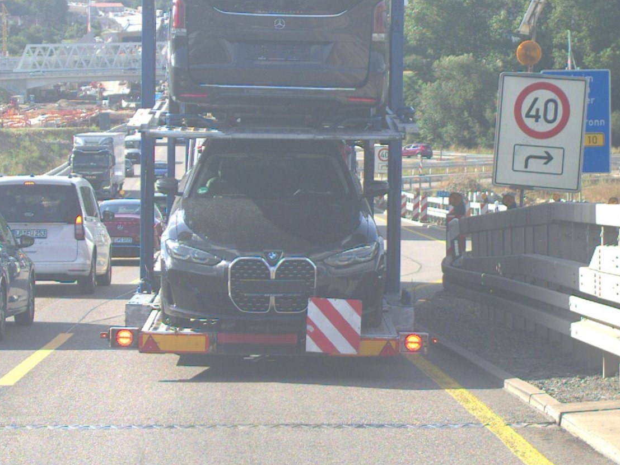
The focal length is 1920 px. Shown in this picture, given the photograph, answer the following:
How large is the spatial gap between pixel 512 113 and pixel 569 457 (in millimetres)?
16372

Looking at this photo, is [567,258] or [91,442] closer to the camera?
[91,442]

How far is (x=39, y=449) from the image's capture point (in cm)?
1112

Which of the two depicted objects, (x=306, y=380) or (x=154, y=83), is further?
(x=154, y=83)

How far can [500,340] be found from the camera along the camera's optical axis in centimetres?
1872

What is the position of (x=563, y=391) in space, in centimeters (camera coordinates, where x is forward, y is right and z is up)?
(1395, 183, -114)

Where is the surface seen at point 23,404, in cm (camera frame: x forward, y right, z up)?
(1355, -203, -121)

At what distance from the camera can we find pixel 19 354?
18014mm

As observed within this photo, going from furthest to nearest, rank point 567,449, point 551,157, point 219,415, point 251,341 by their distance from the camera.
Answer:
1. point 551,157
2. point 251,341
3. point 219,415
4. point 567,449

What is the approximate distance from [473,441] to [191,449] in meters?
1.70

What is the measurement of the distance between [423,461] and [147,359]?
23.3 ft

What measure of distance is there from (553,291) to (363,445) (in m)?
7.25

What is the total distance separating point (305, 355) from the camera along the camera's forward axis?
49.6 feet

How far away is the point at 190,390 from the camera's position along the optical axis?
14.8 meters

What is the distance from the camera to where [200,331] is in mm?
15344

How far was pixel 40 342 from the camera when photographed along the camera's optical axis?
19652 millimetres

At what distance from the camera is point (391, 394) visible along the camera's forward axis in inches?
565

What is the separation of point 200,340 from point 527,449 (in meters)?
4.25

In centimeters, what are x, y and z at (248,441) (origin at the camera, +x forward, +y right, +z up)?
(1168, -37, -126)

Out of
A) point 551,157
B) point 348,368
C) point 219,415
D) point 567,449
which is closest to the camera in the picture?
point 567,449

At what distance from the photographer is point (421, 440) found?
11700mm

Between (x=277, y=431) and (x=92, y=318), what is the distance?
1177 centimetres

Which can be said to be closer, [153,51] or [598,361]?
[598,361]
